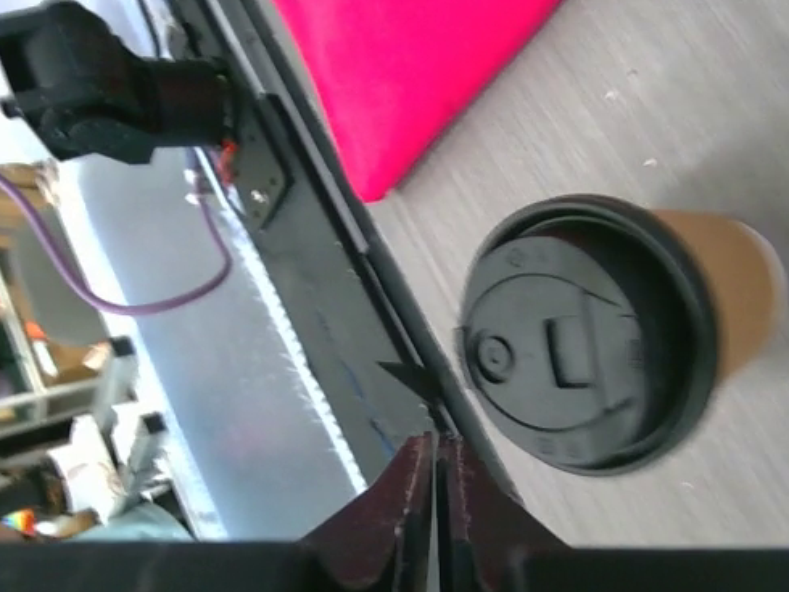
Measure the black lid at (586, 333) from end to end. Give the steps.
Physical span: about 8.3 cm
Edges: (549, 202), (625, 468)
Span in the image = sqrt((625 - 549)^2 + (468 - 202)^2) = 277 px
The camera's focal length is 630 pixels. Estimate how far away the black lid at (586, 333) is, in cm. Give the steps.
Distance from the camera = focal length * physical span / span in the image = 630 * 8.3 / 277 = 18.9 cm
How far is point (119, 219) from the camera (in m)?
0.764
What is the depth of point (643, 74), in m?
0.256
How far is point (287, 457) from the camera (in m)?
0.586
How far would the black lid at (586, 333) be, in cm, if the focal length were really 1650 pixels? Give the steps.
Distance from the camera = focal length * physical span / span in the image = 1650 * 8.3 / 277 = 49.4 cm
